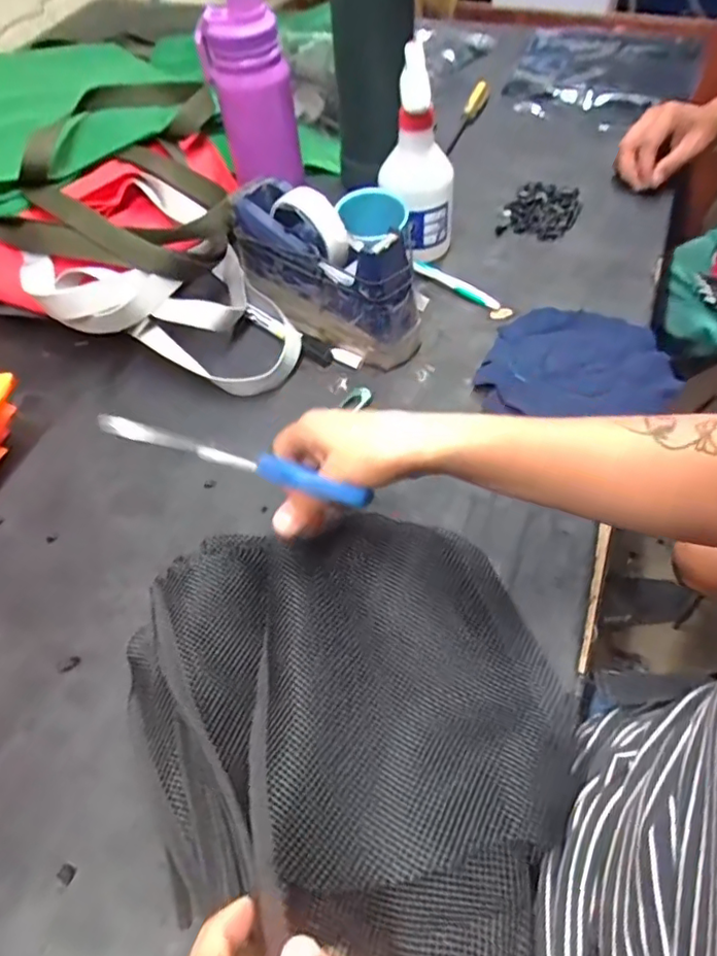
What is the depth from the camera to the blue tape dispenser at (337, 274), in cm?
57.4
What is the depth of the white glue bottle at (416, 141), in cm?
60.8
